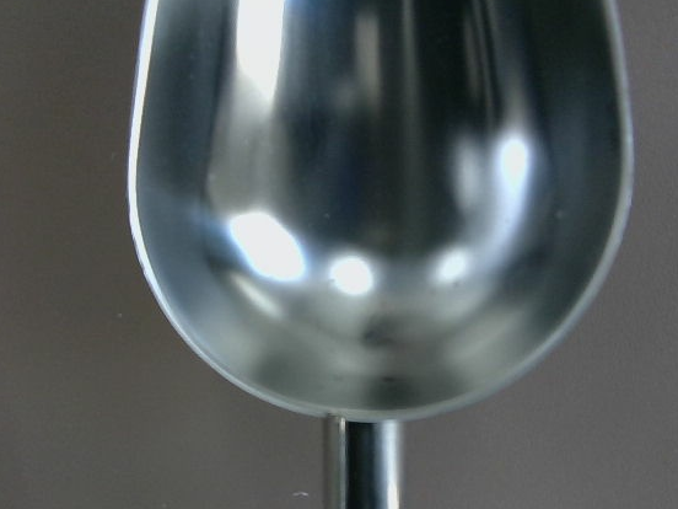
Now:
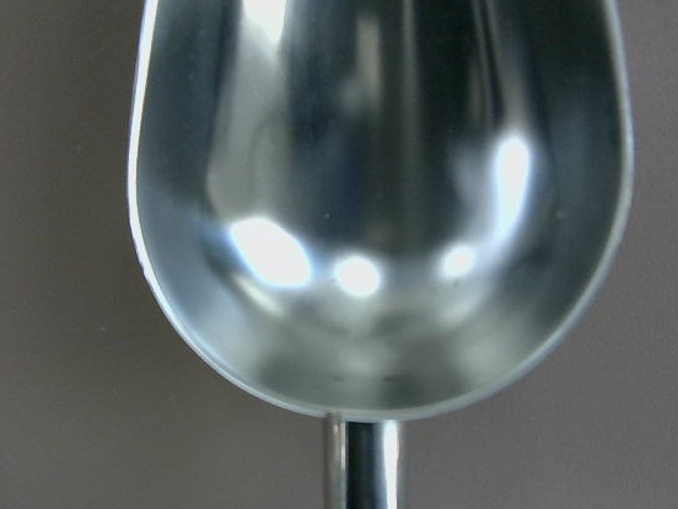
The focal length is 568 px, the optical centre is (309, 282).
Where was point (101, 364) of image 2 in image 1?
[111, 348]
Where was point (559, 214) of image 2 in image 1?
moved
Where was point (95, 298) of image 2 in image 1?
[111, 290]
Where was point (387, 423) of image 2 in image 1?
moved
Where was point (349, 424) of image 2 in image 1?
moved
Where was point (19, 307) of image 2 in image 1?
[41, 292]
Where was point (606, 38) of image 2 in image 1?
moved
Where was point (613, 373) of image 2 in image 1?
[549, 389]
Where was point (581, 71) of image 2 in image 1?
moved
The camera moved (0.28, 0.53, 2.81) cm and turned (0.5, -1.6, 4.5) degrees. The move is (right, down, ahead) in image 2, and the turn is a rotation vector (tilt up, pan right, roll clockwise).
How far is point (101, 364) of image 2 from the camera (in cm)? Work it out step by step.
In image 1: (111, 348)
Lens distortion: small
Without the rotation = (111, 348) rotated by (-0.5, 1.6, -4.5) degrees = (134, 367)
Shift in x = 134 - 101 = 33 px
Pixels from centre = 134 - 309 = -175 px
Depth = (focal length * move right - pixels from centre * move ahead) / shift = (568 * 0.28 - (-175) * 2.81) / 33 = (159.04 - (-491.75)) / 33 = 650.79 / 33 = 19.7 cm
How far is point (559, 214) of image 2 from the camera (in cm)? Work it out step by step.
In image 1: it moved, so can't triangulate
Estimated depth: about 13.9 cm
